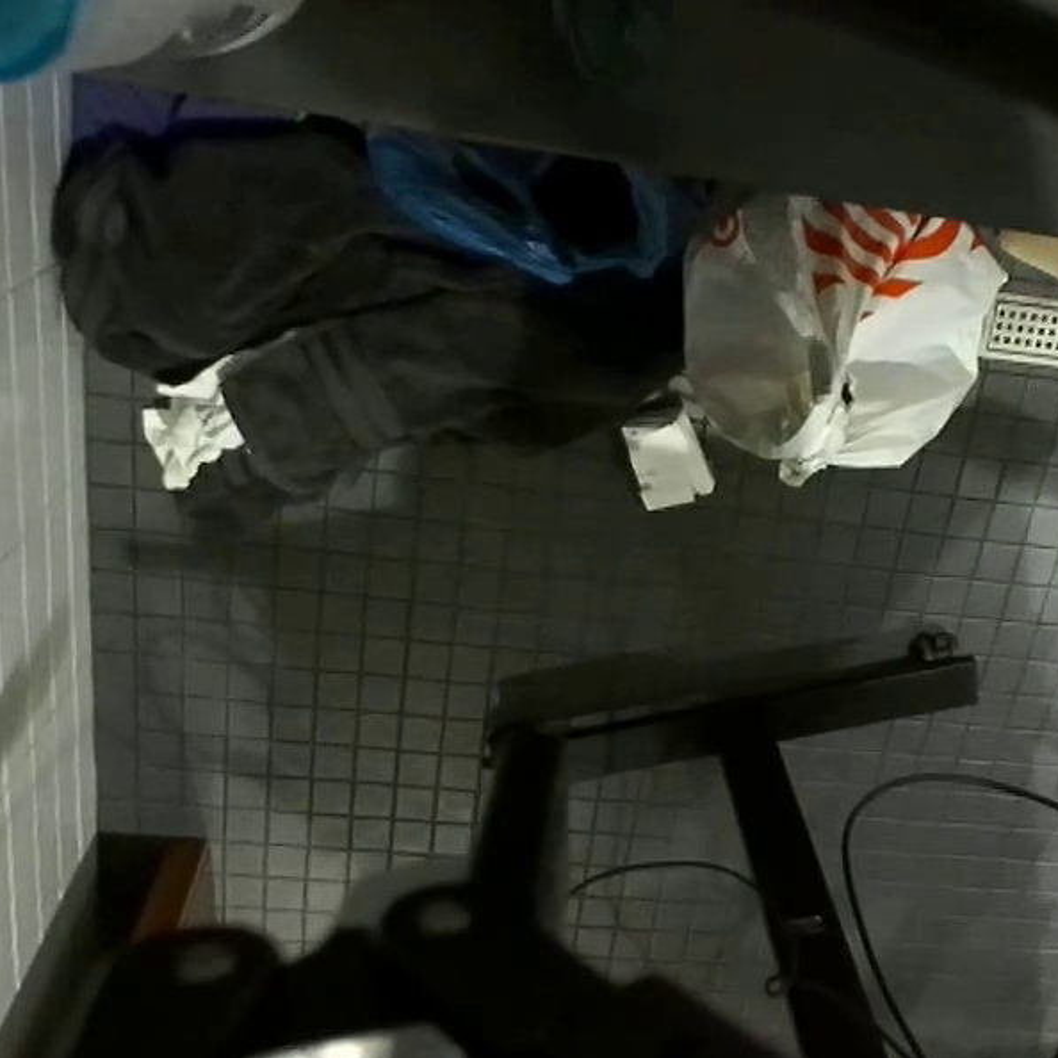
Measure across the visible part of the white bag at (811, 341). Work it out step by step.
Physical size ≈ 33.3 cm
Edge pixels: (686, 323), (977, 367)
Size in pixels = √((977 − 686)² + (367 − 323)²) = 294 px
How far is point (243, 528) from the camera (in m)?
1.533
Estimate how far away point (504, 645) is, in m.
1.646
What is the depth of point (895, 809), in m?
1.854
